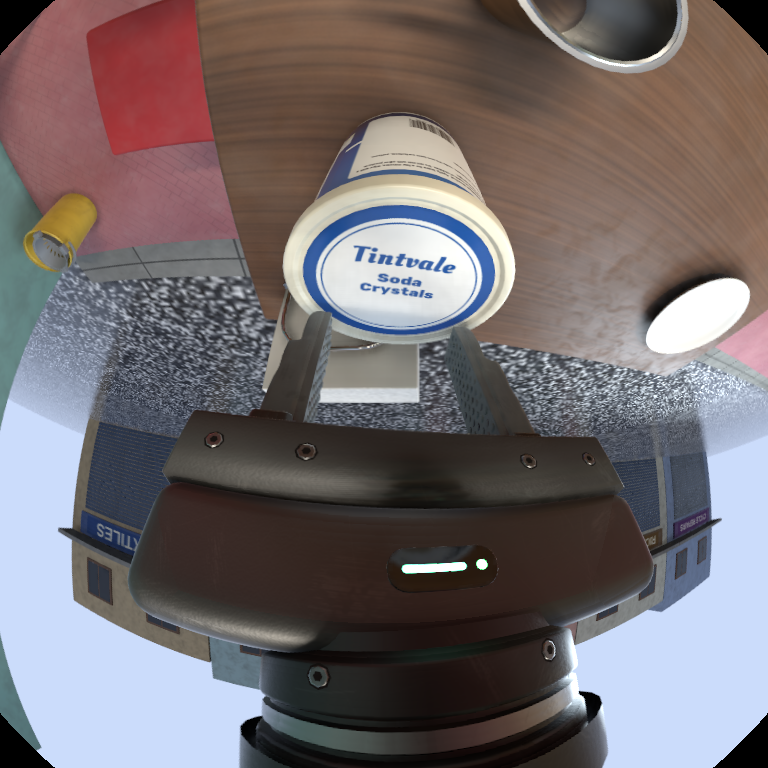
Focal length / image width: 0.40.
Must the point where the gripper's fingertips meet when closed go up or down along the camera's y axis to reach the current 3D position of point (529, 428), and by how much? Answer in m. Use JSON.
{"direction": "down", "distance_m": 0.039}

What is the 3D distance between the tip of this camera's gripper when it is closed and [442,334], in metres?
0.040

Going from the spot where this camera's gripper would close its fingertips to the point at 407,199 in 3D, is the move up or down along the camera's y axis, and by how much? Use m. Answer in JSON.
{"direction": "up", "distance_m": 0.042}

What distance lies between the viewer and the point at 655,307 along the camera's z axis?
0.289 metres

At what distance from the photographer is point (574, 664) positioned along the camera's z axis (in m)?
0.027

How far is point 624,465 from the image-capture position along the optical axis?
24.400 feet

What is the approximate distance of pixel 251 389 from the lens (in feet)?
9.083

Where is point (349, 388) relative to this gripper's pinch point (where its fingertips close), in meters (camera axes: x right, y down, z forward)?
(-0.033, 0.028, 0.112)

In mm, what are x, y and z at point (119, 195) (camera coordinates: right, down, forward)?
(-1101, -785, 749)

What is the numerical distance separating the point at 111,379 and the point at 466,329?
4.340m

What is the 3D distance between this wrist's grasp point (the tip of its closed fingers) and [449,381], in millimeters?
2294

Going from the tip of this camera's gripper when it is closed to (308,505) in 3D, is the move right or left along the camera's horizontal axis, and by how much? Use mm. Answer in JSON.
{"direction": "left", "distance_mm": 17}

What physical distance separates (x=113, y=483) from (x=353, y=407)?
7441mm

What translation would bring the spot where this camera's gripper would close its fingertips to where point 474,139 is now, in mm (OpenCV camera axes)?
(61, -149, 10)

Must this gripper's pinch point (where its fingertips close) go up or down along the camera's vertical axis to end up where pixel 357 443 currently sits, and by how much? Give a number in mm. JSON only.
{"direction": "down", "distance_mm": 37}

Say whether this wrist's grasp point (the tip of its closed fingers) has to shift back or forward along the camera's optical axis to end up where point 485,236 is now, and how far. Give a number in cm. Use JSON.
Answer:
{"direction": "back", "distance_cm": 4.3}

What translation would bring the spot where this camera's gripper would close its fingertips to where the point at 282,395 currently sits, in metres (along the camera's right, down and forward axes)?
(-0.035, 0.028, -0.061)

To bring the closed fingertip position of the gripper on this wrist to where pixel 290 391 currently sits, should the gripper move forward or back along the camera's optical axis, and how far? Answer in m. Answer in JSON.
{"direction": "back", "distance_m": 0.059}

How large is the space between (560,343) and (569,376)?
7.099 feet

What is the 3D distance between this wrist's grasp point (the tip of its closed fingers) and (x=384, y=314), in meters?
0.018
